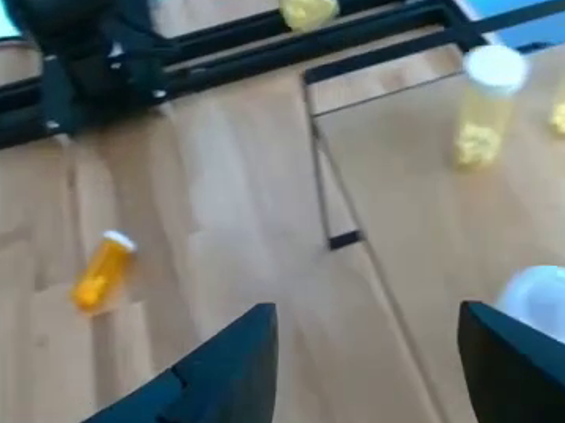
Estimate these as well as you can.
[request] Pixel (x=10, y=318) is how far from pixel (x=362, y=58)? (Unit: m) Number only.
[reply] 0.347
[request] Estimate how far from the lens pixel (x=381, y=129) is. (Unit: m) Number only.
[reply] 0.291
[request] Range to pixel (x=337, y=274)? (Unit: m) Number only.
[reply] 0.407
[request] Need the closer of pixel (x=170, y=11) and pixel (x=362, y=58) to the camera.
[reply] pixel (x=362, y=58)
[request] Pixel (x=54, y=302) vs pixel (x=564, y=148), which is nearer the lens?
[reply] pixel (x=564, y=148)
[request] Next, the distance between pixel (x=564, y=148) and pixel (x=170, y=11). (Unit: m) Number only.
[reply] 0.506
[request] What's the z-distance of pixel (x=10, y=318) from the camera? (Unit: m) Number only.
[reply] 0.428
